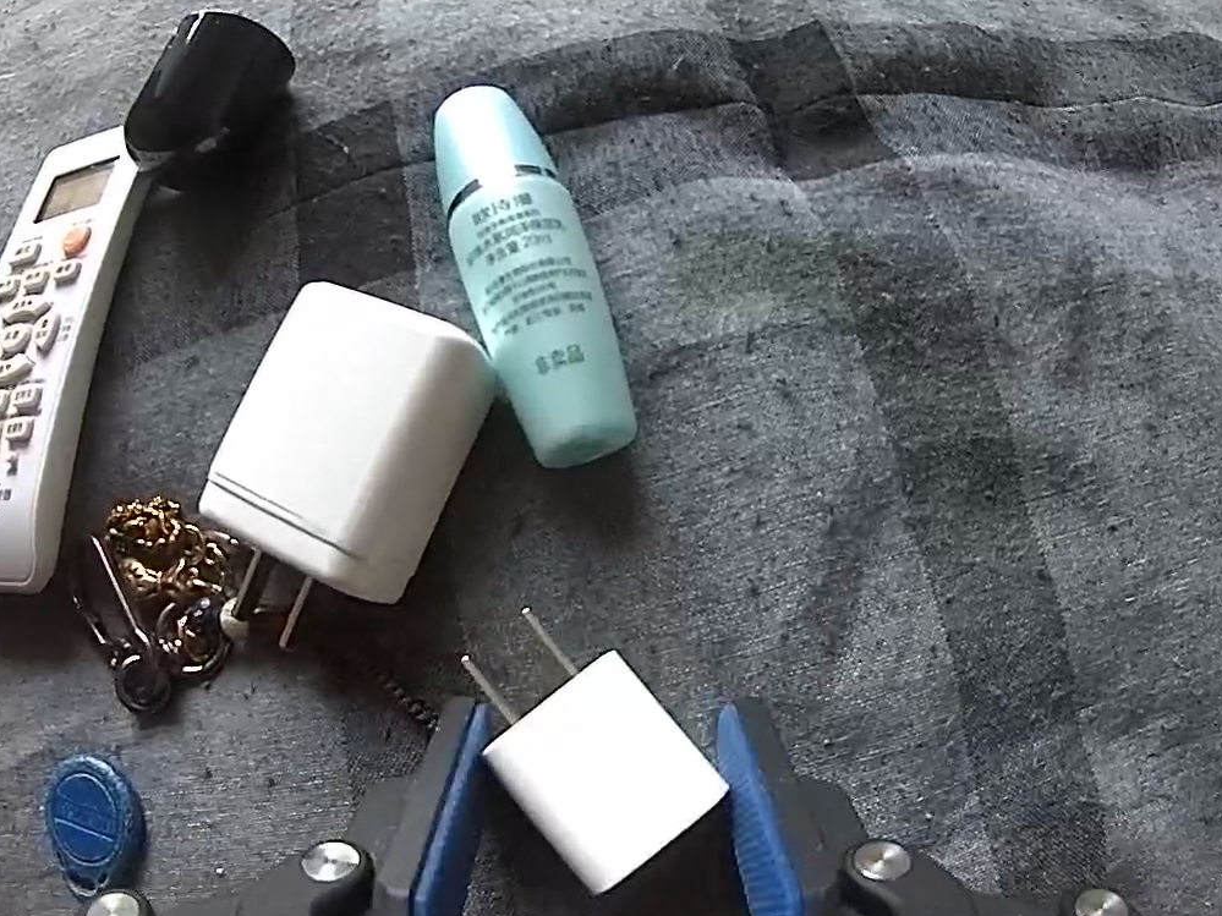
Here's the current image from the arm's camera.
(1) To land on the teal bottle, should the small white plug move up or down on screen? Return JSON.
Solution: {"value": "up"}
(2) In the image, is the larger white charger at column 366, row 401 down or up with respect to the small white plug? Return JSON.
Solution: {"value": "up"}
(3) In the camera view, which way is the larger white charger from the small white plug: left or right? Return JSON.
Solution: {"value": "left"}
(4) Would a 1 cm gap between the fingers be wide enough for the teal bottle? Return JSON.
Solution: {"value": false}
